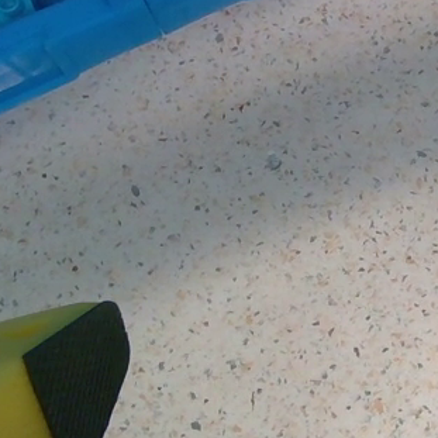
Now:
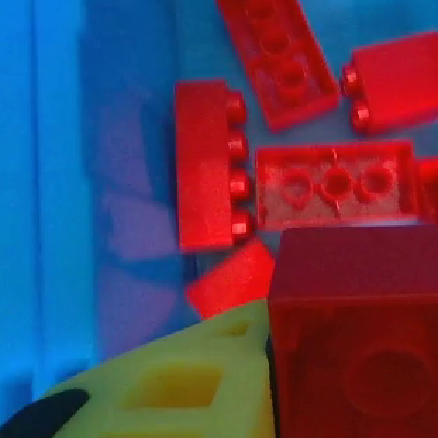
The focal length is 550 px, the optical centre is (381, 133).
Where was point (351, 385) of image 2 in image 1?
moved
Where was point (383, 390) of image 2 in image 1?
moved
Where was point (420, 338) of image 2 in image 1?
moved
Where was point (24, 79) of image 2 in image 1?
out of view
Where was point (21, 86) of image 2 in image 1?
out of view
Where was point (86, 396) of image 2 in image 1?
on the gripper
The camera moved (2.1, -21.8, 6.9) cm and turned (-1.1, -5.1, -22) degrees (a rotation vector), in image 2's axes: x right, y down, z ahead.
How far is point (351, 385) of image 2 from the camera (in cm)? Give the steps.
In image 1: it moved, so can't triangulate
Estimated depth: about 7.2 cm
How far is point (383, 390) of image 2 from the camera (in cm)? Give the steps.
In image 1: it moved, so can't triangulate
Estimated depth: about 7.3 cm
